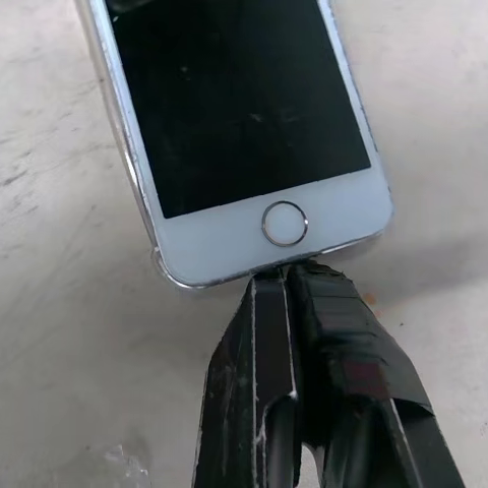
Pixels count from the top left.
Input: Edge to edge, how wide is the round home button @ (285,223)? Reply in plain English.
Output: Just about 11mm.
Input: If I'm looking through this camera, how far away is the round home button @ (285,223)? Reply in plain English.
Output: I'd say 96mm.
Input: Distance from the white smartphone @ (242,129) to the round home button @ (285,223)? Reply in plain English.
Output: That's roughly 24mm.
